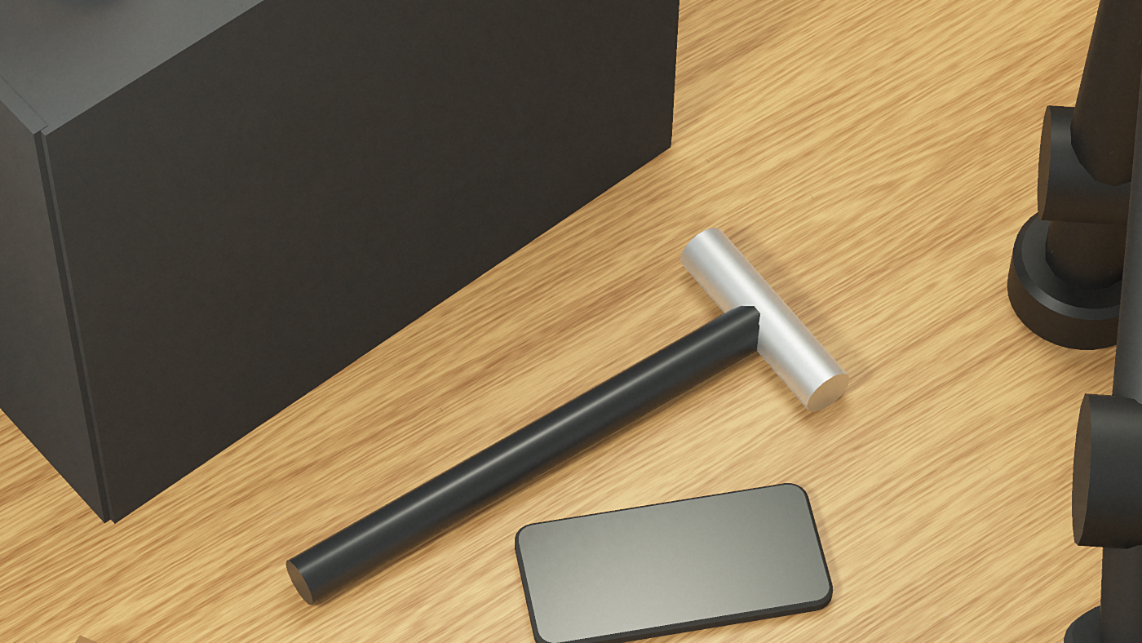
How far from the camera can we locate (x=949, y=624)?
173.4 cm

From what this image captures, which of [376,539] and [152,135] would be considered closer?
[152,135]

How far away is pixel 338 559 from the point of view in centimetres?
172.3

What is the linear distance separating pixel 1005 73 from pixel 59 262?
0.591 metres

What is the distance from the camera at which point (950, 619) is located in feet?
5.693

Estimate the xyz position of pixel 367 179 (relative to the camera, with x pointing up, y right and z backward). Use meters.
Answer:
(0.068, -0.098, -1.708)

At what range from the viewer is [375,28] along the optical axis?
1.625m

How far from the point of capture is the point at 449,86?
170.4cm

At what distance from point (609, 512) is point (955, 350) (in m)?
0.207

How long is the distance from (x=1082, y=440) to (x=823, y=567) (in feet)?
1.337

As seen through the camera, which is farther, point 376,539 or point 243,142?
point 376,539

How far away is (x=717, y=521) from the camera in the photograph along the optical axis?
1756 mm

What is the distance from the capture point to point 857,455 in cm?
178.9

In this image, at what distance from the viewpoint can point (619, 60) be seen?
180.0 cm

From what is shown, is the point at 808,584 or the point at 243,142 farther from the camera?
the point at 808,584

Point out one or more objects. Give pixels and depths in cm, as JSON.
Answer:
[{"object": "phone", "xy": [673, 566], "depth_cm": 174.1}]

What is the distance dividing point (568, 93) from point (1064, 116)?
0.811 feet

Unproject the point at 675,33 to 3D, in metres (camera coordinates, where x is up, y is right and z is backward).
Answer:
(0.148, 0.053, -1.820)
